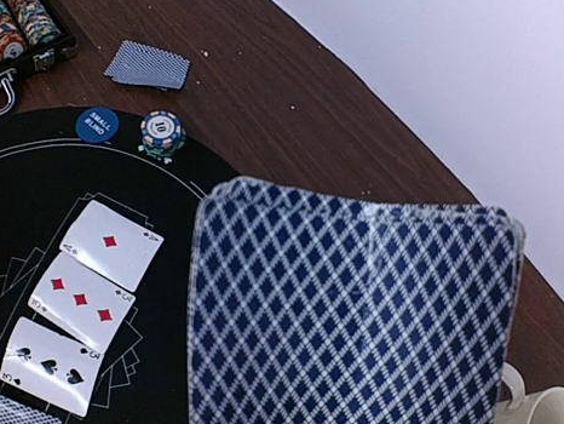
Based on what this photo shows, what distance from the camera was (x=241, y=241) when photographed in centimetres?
6.4

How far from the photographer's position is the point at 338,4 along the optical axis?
0.55 metres

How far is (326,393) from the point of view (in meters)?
0.06

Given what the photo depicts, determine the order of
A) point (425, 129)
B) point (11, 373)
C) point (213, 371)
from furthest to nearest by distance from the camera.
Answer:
1. point (425, 129)
2. point (11, 373)
3. point (213, 371)

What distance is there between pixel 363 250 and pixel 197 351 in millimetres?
31

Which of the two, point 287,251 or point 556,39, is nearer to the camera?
point 287,251

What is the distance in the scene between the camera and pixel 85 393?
294mm

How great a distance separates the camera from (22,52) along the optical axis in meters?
0.40

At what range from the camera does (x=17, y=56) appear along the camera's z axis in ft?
1.29

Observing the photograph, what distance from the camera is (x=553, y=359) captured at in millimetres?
448

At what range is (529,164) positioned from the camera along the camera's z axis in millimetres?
459

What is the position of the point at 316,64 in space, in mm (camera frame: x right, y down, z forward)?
(47, -211, 563)

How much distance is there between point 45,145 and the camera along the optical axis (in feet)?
1.26

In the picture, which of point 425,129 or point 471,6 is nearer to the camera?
point 471,6

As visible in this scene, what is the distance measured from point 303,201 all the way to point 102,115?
42.0 centimetres

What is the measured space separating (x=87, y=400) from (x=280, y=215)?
32.0cm

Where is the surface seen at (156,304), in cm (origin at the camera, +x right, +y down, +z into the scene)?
(-11.3, 8.2, 35.2)

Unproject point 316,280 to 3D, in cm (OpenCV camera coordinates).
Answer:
(0.5, 1.1, 6.4)

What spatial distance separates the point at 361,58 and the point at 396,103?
85mm

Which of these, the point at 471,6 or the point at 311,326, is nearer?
the point at 311,326

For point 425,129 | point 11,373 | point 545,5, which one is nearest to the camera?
point 11,373

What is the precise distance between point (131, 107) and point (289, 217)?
43.3 cm

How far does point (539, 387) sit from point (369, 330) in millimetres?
521
